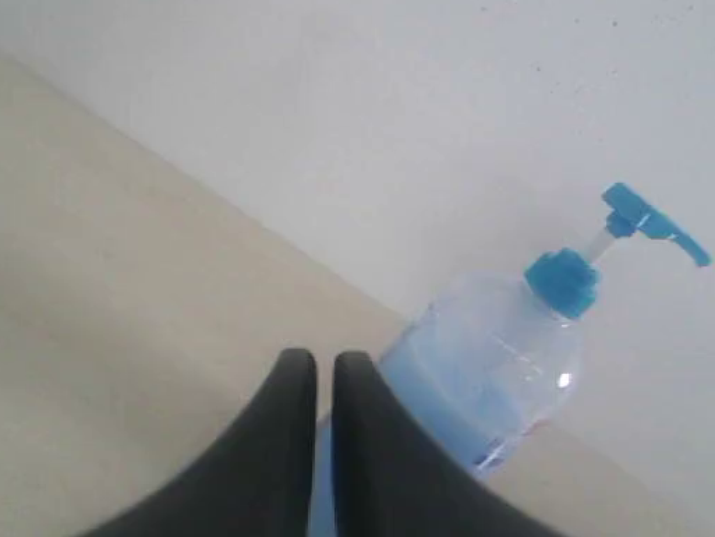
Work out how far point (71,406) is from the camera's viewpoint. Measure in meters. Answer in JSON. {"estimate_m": 0.377}
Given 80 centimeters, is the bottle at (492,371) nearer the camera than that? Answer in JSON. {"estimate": true}
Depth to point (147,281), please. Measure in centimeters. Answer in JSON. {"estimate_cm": 50.8}
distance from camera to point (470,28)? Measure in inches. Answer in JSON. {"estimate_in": 23.0}
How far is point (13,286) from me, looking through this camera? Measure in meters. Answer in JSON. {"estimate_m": 0.418}
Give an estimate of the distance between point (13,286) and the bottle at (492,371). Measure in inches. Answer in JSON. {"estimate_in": 11.5}
